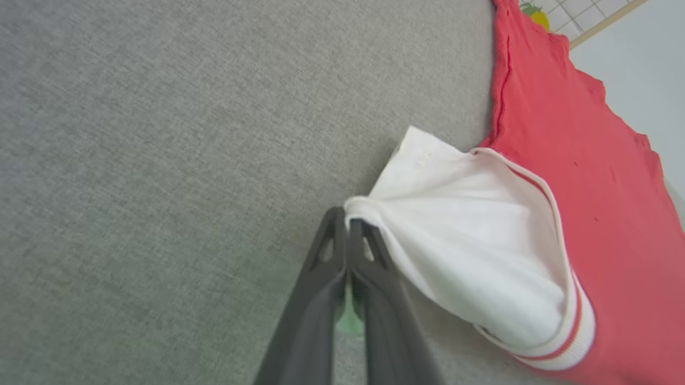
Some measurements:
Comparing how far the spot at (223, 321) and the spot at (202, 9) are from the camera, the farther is the spot at (202, 9).
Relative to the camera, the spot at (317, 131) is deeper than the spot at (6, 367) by 3 inches.
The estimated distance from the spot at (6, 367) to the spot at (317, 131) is 5 inches.
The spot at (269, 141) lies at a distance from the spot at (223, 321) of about 3 inches.
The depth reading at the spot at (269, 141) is 6 inches.
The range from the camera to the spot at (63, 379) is 4 inches.
